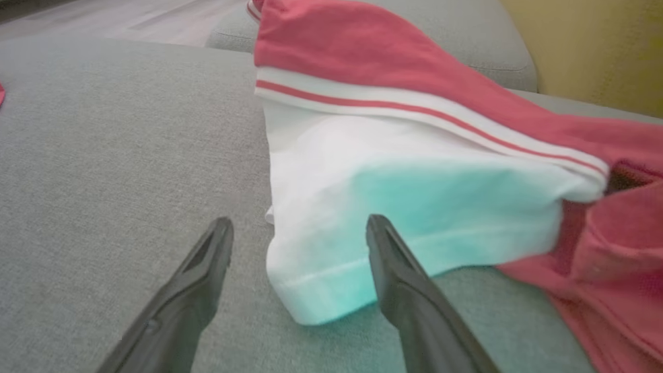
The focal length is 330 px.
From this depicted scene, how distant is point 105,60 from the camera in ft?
1.065

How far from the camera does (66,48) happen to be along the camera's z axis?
35.8 centimetres

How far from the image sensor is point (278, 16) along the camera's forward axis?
16.2cm

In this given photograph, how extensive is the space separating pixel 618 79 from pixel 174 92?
51.0 centimetres

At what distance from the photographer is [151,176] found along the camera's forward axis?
0.603 feet

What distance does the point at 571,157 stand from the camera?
14.7cm

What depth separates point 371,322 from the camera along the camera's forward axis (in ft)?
0.430

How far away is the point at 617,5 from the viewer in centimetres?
41.9

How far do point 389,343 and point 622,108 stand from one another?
19.33 inches

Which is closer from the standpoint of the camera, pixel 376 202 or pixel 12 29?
pixel 376 202

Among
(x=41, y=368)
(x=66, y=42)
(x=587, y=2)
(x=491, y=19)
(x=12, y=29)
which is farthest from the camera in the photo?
(x=12, y=29)

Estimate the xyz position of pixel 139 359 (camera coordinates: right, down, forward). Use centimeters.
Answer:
(-3.7, 3.3, 5.8)

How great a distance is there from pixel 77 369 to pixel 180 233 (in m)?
0.067

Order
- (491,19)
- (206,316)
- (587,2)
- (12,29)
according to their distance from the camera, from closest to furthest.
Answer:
1. (206,316)
2. (587,2)
3. (491,19)
4. (12,29)

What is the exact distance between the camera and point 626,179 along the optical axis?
155 mm

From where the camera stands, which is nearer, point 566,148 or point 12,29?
point 566,148

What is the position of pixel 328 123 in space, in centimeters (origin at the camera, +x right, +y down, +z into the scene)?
(-0.2, -3.1, 16.7)

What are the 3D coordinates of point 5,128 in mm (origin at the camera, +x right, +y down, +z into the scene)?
(-238, -44, 215)

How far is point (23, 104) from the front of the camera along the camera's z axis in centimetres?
24.0

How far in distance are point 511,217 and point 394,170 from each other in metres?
0.056

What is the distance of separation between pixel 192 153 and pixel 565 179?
0.190 metres

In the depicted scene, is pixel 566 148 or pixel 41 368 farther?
pixel 566 148

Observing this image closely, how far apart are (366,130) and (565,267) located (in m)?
0.101
